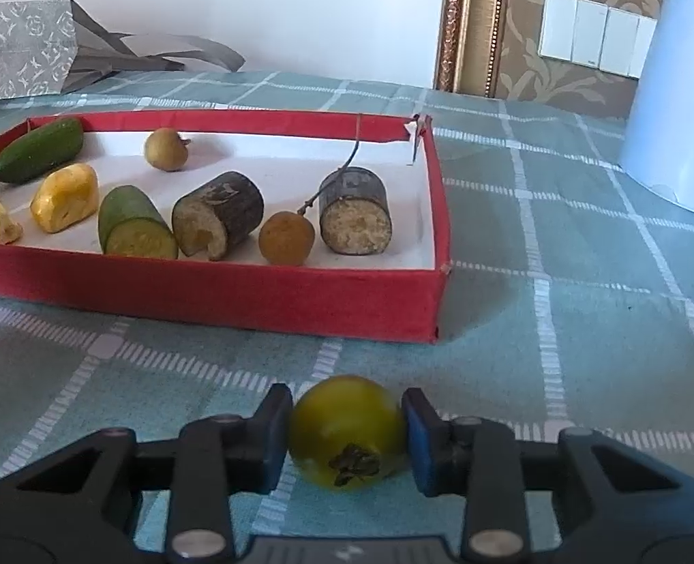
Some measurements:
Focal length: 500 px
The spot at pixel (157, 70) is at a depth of 617 mm.
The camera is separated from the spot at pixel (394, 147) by 344 mm.
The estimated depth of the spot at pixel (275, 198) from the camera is 298 mm.
